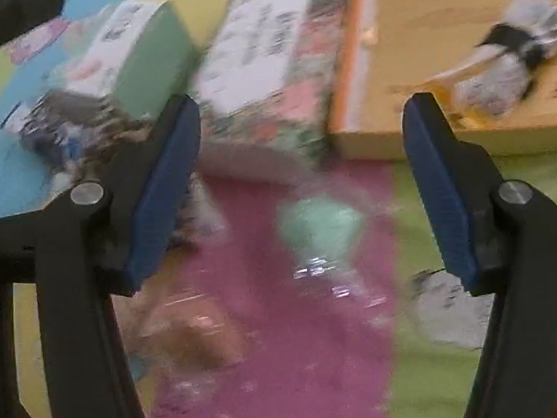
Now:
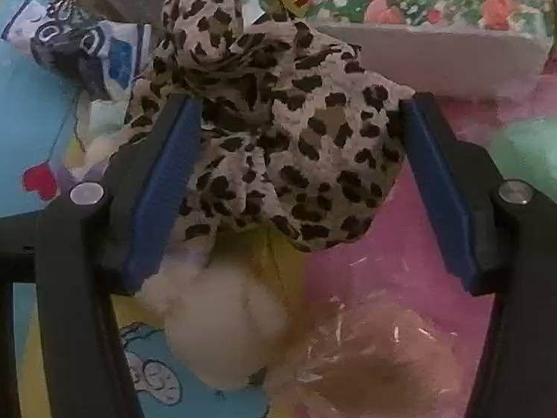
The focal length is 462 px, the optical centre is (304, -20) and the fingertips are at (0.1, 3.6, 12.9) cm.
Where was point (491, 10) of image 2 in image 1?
[262, 131]
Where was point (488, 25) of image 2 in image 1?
[257, 140]
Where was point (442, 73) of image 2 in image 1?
[242, 165]
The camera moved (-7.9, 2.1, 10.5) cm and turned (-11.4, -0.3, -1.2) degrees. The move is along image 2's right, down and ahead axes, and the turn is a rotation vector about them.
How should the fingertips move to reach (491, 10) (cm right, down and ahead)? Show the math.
Same point in image 1: (262, 131)
Lens distortion: significant, but it mostly cancels in the depth
Corrected for the turn = (262, 131) rotated by (11.4, 0.3, 1.2) degrees = (264, 33)
Disparity in x = 264 - 491 = -227 px
Pixels from centre = 264 - 304 = -40 px
Depth = (focal length * move right - pixels from centre * move ahead) / disparity = (462 * (-7.9) - (-40) * 10.5) / (-227) = (-3649.8 - (-420)) / (-227) = -3229.8 / (-227) = 14.2 cm
Right of the camera ~ 6.1 cm
Down from the camera ~ 1.0 cm
Offset = (right, down, depth) - fingertips = (6.1, 1.0, 14.2) - (0.1, 3.6, 12.9) = (6.0, -2.6, 1.3) cm
If I closed now, would that point be between the fingertips? no
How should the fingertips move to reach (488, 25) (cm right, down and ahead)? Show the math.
Same point in image 1: (257, 140)
Lens distortion: significant, but it mostly cancels in the depth
Corrected for the turn = (257, 140) rotated by (11.4, 0.3, 1.2) degrees = (259, 42)
Disparity in x = 259 - 488 = -229 px
Pixels from centre = 259 - 304 = -45 px
Depth = (focal length * move right - pixels from centre * move ahead) / disparity = (462 * (-7.9) - (-45) * 10.5) / (-229) = (-3649.8 - (-472.5)) / (-229) = -3177.3 / (-229) = 13.9 cm
Right of the camera ~ 5.9 cm
Down from the camera ~ 1.5 cm
Offset = (right, down, depth) - fingertips = (5.9, 1.5, 13.9) - (0.1, 3.6, 12.9) = (5.8, -2.1, 1.0) cm
If I closed now, would that point be between the fingertips? no
